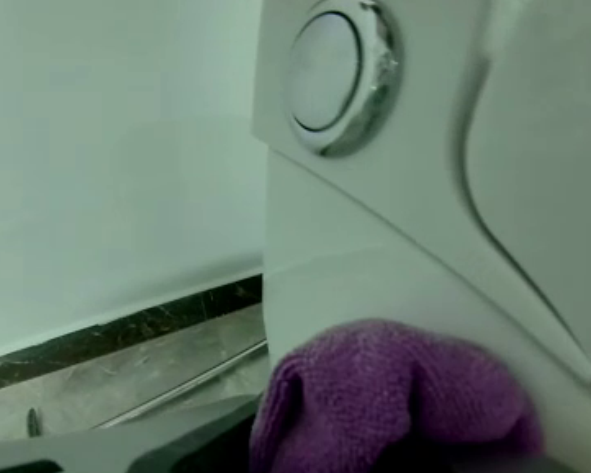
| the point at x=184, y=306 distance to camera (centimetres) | 46.9 |
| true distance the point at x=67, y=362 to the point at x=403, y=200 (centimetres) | 62.6 |
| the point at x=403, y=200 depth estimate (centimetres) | 6.9 |
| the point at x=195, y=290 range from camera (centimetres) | 47.0 |
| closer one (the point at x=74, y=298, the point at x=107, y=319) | point at x=74, y=298 |
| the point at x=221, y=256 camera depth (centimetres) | 46.7 |
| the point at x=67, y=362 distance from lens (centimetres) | 35.2 |
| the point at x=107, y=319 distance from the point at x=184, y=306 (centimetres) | 15.4 |
